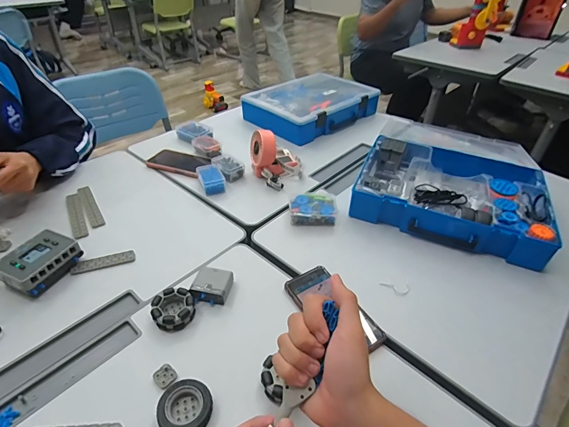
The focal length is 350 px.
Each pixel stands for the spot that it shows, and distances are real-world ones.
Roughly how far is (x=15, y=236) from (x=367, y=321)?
0.635 meters

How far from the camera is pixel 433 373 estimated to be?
0.474 m

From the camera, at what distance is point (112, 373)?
1.479ft

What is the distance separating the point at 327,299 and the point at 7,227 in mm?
632

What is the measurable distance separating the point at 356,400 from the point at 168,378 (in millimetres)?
253

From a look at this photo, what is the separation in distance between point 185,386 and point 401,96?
203.9 centimetres

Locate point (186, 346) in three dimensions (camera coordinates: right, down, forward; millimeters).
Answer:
(-136, 185, 487)

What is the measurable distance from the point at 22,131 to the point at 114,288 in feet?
1.522

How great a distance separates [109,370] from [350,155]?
0.758 m

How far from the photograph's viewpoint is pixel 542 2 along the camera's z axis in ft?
5.884

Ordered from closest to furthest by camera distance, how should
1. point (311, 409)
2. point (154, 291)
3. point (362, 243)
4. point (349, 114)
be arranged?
point (311, 409) < point (154, 291) < point (362, 243) < point (349, 114)

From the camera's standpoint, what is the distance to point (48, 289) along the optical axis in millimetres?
553

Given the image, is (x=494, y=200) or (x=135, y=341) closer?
(x=135, y=341)

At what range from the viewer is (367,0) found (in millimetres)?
1869

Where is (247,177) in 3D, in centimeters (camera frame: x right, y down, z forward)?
(-8.7, -8.4, 81.9)

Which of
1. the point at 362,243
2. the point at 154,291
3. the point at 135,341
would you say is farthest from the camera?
the point at 362,243

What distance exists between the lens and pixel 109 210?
71.4cm

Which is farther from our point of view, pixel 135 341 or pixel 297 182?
pixel 297 182

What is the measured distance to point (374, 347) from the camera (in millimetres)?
497

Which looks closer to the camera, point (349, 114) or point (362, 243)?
point (362, 243)

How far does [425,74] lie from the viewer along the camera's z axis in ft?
5.345

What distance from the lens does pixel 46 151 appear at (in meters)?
0.731

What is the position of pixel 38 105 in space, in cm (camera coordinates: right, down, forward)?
(-56.3, -24.6, 79.9)
